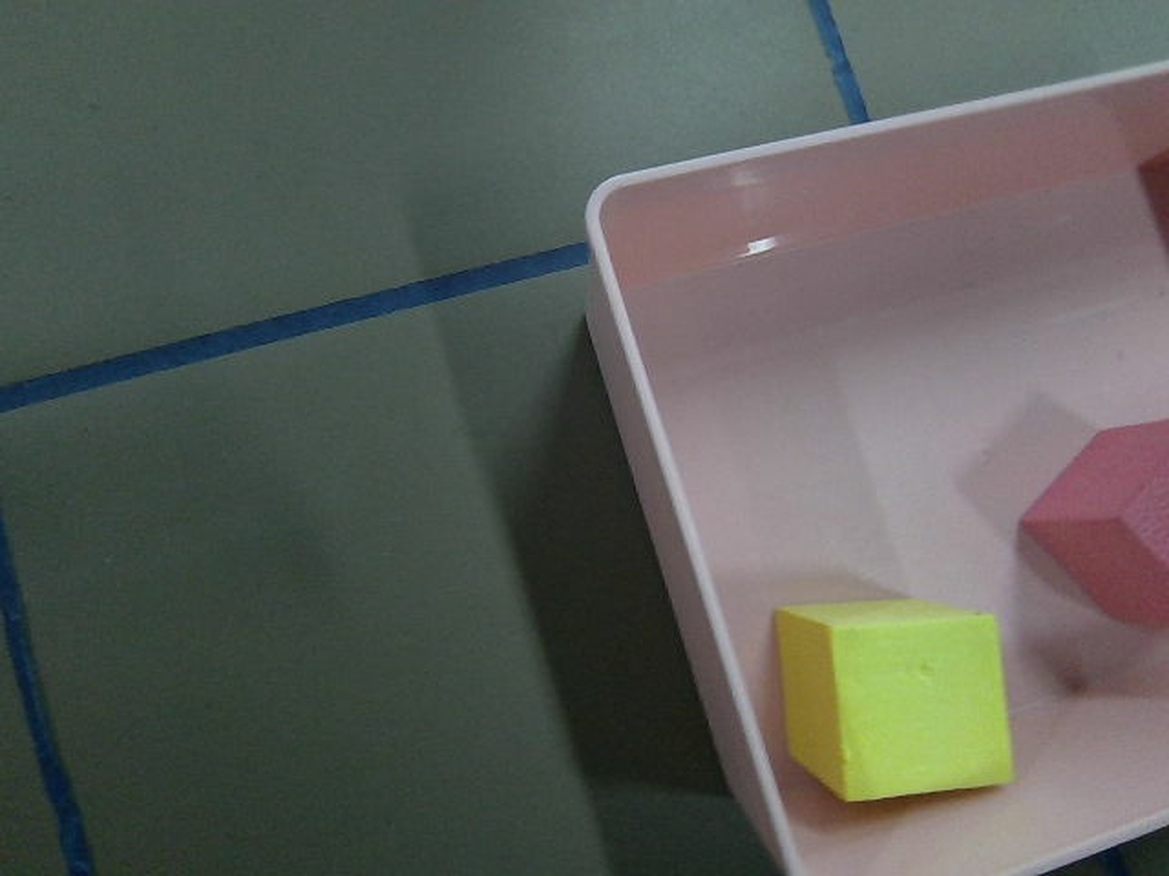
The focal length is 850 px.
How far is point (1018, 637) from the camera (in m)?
0.371
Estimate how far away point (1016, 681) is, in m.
0.369
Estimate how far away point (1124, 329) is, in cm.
38.9
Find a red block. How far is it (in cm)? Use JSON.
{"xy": [1102, 519], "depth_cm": 34.3}
